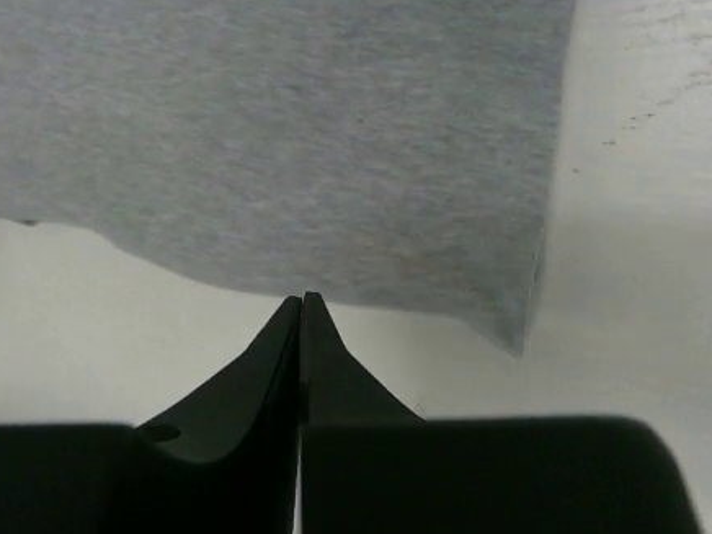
Say the depth of the spot at (363, 250). Reply in plain English.
It's roughly 22.6 centimeters from the lens.
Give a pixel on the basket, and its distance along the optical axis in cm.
I can't tell, because I don't see any basket.
At which pixel can you see the fabric, and how far away, in cm?
(240, 57), 23.6 centimeters
What's the z-distance of the spot at (658, 141) from the camera? Reply in plain English.
The spot at (658, 141) sits about 17.7 centimeters away.
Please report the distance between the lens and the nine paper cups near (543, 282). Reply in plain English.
I can't tell, because I don't see any nine paper cups.
